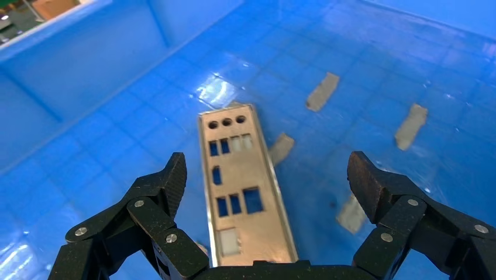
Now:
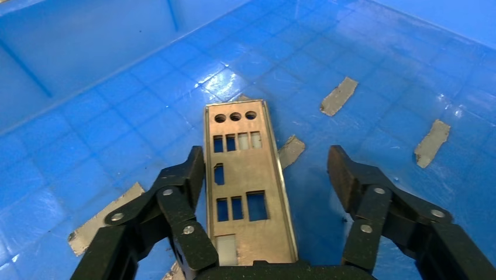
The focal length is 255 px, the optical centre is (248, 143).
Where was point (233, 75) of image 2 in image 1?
[223, 83]
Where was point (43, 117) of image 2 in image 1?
[55, 140]
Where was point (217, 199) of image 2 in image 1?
[217, 198]
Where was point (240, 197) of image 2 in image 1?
[237, 194]
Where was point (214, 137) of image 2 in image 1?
[210, 142]
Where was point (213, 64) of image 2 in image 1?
[204, 75]
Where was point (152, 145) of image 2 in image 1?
[155, 155]
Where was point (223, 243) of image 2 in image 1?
[225, 236]
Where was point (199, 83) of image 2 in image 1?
[193, 94]
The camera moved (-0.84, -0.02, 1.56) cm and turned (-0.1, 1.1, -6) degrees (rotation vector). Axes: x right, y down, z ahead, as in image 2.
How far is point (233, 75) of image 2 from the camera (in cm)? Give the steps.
Same point in image 1: (223, 83)
Lens distortion: small
Without the rotation = (223, 83) rotated by (0.1, -1.1, 6) degrees = (224, 80)
Parallax in x = 224 - 233 = -9 px, too small to triangulate
Depth by eye ≈ 20.8 cm
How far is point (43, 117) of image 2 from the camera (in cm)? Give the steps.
Same point in image 1: (55, 140)
Lens distortion: small
Without the rotation = (55, 140) rotated by (0.1, -1.1, 6) degrees = (49, 119)
Parallax in x = 49 - 43 = 6 px, too small to triangulate
Depth by eye ≈ 18.7 cm
